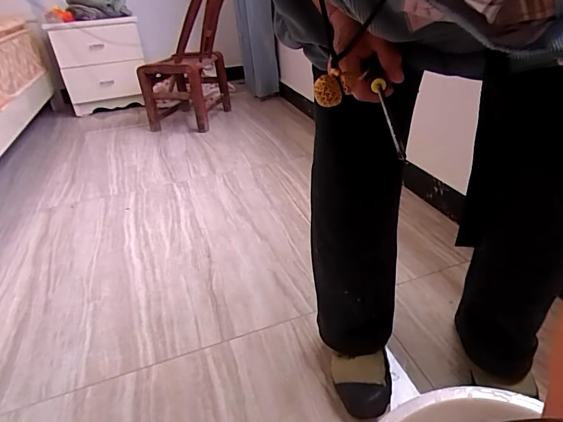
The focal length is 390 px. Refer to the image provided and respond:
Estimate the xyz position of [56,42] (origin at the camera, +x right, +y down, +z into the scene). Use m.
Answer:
(-1.053, -0.796, 1.898)

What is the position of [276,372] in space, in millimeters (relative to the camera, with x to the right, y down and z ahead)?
(-8, 289, 715)

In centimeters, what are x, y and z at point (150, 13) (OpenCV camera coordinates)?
(-67.1, -101.9, 204.5)

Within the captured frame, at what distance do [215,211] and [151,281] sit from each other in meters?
0.313

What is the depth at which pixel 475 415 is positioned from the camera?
434 mm

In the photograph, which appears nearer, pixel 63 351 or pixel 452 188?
pixel 63 351

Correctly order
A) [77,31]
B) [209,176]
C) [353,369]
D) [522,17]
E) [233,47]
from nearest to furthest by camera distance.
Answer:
[522,17] < [353,369] < [209,176] < [77,31] < [233,47]

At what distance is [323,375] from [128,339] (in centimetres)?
39.4

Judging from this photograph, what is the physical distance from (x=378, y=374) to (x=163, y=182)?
3.252ft

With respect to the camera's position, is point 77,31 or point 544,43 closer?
point 544,43

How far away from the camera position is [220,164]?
57.86 inches

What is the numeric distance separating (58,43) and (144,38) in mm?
380

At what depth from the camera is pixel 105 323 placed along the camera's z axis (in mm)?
849

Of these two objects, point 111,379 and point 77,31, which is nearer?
point 111,379

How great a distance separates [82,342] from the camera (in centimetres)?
81.5

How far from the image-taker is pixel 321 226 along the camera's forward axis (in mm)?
597

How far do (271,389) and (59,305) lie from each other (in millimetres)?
532

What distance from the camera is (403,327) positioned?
755 millimetres

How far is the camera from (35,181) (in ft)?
4.847

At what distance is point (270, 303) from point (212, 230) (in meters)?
0.335

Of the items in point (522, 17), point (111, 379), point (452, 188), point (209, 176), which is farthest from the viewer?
point (209, 176)

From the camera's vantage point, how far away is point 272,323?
2.646ft

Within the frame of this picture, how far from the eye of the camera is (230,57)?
91.08 inches
